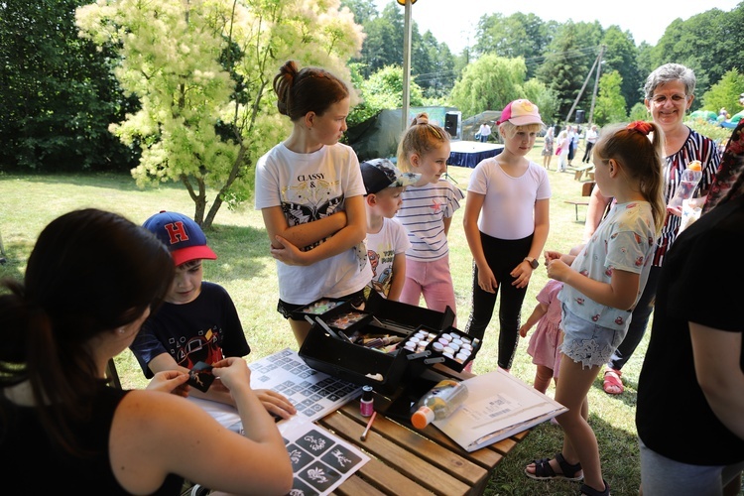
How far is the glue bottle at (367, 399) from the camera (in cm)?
135.3
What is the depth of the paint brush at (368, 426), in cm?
128.4
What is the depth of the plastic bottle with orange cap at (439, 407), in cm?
135.2
